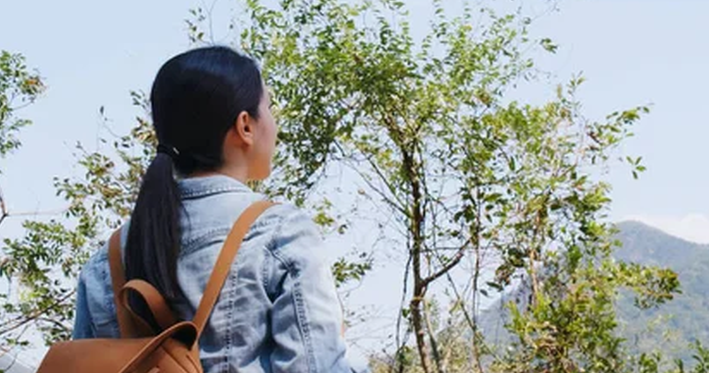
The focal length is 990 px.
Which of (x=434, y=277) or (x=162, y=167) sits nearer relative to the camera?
(x=162, y=167)

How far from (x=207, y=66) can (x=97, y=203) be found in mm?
3937

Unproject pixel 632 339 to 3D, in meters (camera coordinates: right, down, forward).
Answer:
(1.03, 0.57, 3.71)

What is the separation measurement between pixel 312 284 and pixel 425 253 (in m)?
2.68

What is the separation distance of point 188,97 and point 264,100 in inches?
4.3

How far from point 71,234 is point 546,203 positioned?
9.05 ft

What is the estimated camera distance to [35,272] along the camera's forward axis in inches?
212

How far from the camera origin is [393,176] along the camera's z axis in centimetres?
397

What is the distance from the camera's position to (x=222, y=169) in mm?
1325

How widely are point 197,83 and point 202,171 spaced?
0.39 feet

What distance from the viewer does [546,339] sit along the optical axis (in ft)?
10.8

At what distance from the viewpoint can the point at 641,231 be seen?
8004 cm

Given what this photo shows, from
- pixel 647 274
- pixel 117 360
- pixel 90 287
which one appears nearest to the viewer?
pixel 117 360

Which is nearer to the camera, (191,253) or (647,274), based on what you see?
(191,253)

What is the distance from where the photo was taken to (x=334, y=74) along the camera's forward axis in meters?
3.81

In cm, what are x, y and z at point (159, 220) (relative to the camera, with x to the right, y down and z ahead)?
(-25, 4, 124)

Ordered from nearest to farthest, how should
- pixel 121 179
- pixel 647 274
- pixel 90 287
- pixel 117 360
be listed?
pixel 117 360, pixel 90 287, pixel 647 274, pixel 121 179

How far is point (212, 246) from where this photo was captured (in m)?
1.25

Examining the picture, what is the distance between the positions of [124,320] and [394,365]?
3297 mm

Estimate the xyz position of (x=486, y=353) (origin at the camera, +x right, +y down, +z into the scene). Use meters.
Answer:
(0.50, 0.64, 3.80)

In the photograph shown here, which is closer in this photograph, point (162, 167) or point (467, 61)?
point (162, 167)

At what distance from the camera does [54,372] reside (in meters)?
1.16

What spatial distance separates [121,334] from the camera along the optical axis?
1.21m
